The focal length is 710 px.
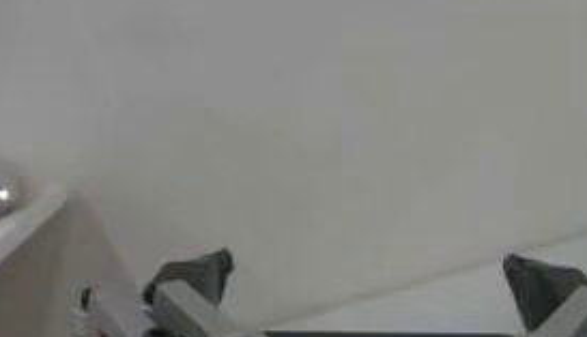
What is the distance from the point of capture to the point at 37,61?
0.699 meters

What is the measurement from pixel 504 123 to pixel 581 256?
15.2 cm

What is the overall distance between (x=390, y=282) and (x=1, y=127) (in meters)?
0.423

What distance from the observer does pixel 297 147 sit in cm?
71.6

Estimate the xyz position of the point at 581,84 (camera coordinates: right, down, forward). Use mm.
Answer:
(291, -84, 689)

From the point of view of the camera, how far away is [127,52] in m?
0.694

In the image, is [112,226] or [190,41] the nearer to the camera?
[190,41]

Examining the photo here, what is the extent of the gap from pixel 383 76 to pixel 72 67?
305mm

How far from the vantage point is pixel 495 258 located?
2.437 feet

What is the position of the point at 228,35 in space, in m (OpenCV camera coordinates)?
(-0.062, -0.130, 0.686)

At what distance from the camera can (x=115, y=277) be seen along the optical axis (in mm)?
761

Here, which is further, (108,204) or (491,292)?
(108,204)

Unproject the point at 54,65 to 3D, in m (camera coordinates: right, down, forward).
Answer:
(-0.231, -0.101, 0.699)

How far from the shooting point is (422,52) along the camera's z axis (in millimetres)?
686

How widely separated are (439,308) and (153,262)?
0.965ft

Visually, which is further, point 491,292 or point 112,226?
point 112,226

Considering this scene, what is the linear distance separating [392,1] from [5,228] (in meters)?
0.402

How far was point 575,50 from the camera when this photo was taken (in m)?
0.680

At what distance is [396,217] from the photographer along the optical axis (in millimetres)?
735

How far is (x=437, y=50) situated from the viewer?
0.684m

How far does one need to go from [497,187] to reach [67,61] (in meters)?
0.448
